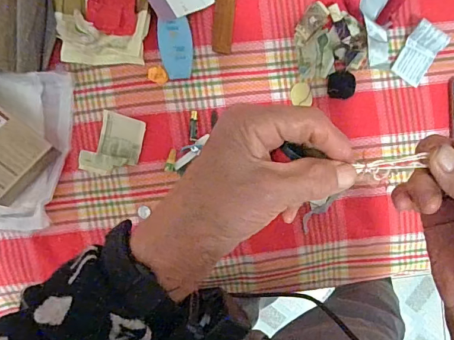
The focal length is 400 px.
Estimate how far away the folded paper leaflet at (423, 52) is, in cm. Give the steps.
Endpoints: (437, 27), (400, 79)
Physical size ≈ 8.9 cm
Apparent size = √((437 - 400)² + (79 - 27)²) = 64 px
Depth = focal length × physical size / apparent size = 400 × 8.9 / 64 = 55.6 cm
